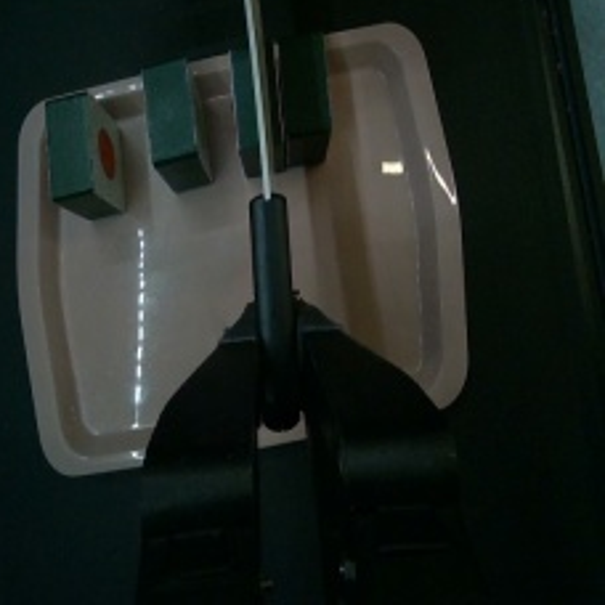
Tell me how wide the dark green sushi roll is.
about 24 millimetres
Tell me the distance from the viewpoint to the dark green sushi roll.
about 186 millimetres
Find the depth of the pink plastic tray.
about 208 millimetres
